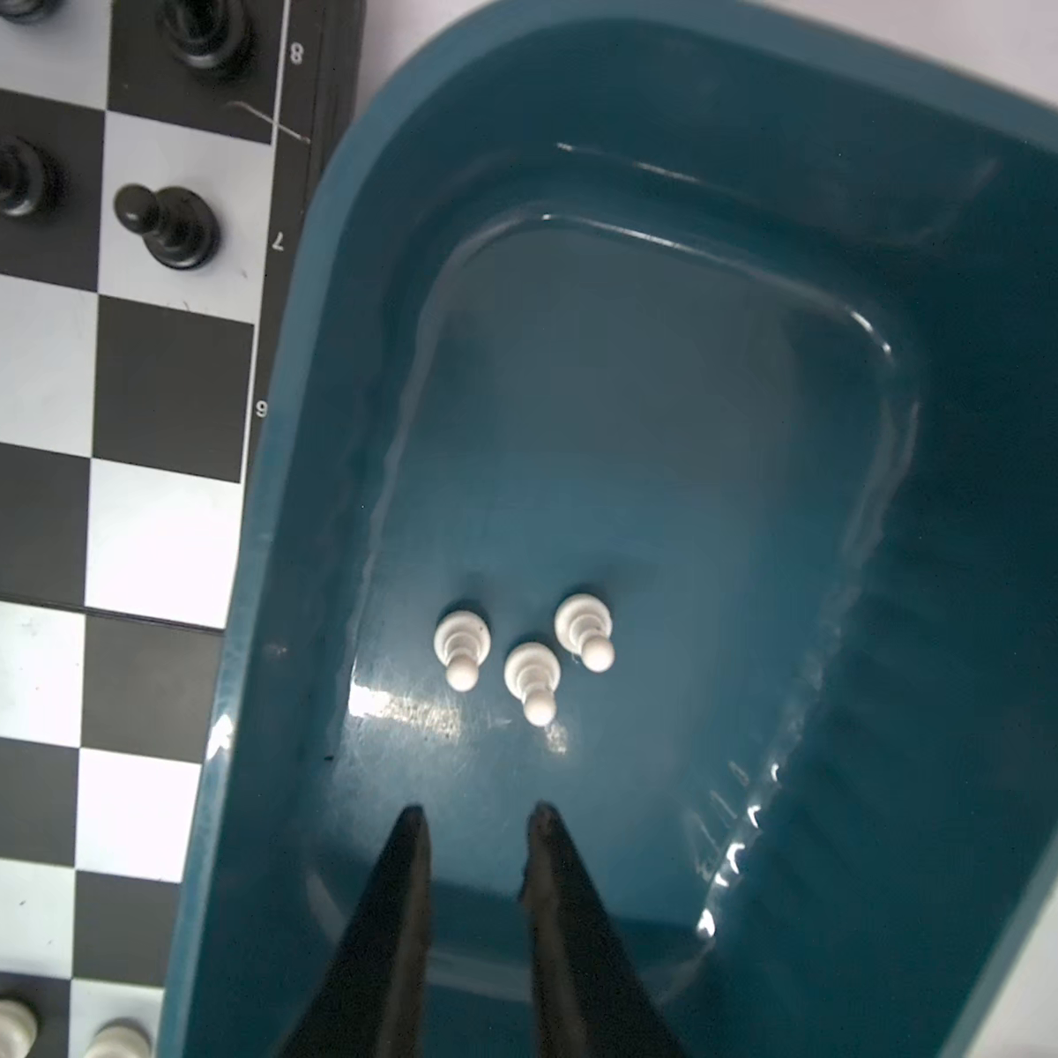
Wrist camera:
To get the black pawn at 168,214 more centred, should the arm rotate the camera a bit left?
Yes
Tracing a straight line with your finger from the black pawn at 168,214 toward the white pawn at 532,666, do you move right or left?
Right
